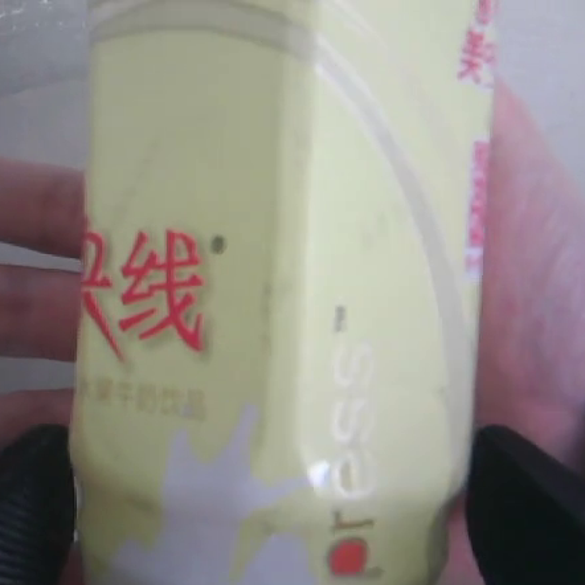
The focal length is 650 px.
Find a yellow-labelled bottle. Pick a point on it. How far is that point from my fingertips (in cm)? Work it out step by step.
Where the fingertips would meet: pixel (277, 475), depth: about 12.0 cm
Yellow-labelled bottle: pixel (271, 265), depth: about 7.7 cm
Ahead = object depth - fingertip depth = 7.7 - 12.0 = -4.3 cm
Right of the fingertips: about -0.1 cm
Down from the fingertips: about -3.7 cm
Distance = sqrt(ahead^2 + right^2 + down^2) = sqrt((-4.3)^2 + (-0.1)^2 + (-3.7)^2) = 5.7 cm
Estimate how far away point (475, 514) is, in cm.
11.6
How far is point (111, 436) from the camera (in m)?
0.087
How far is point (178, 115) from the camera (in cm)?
8.1
